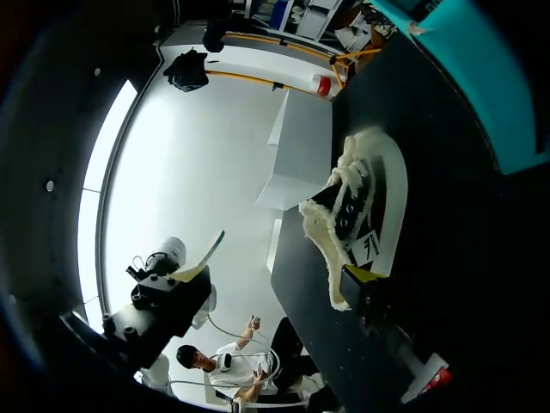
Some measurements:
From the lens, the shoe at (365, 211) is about 187 millimeters away.
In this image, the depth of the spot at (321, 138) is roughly 438 millimeters.
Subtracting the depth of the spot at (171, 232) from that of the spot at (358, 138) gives -1229 millimeters.
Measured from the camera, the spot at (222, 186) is 1570 millimeters away.
